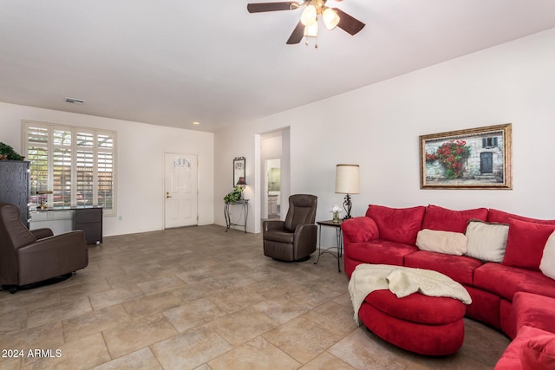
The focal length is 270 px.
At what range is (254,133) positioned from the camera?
6434 millimetres

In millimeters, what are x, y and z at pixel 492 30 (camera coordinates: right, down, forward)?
(2188, -1573, 2740)

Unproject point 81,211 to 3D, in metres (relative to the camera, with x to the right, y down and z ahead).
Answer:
(-3.82, 0.52, 5.25)

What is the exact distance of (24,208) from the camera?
4387 millimetres

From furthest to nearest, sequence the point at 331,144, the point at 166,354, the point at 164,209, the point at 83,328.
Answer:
1. the point at 164,209
2. the point at 331,144
3. the point at 83,328
4. the point at 166,354

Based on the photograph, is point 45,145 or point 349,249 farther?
point 45,145

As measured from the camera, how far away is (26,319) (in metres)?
2.41

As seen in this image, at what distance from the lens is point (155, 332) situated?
7.22 feet

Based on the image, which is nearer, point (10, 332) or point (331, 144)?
point (10, 332)

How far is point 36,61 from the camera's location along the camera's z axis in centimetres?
333

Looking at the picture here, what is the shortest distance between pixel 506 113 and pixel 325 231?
3.03 metres

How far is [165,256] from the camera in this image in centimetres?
450

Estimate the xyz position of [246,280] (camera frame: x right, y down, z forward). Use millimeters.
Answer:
(-386, 1197, 3373)

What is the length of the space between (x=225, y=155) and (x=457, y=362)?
651cm

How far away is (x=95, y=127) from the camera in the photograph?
5965mm

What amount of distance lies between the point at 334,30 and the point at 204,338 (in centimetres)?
304

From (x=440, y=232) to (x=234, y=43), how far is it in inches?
121

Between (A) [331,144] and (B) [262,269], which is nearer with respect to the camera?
(B) [262,269]

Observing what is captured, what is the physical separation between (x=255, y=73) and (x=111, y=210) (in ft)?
15.5

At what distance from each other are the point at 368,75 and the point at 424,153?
1.35m

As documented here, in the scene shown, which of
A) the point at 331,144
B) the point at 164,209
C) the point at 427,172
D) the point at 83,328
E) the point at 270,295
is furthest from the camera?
the point at 164,209

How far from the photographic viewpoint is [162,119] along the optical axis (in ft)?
20.4

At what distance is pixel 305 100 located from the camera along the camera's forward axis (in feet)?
16.1
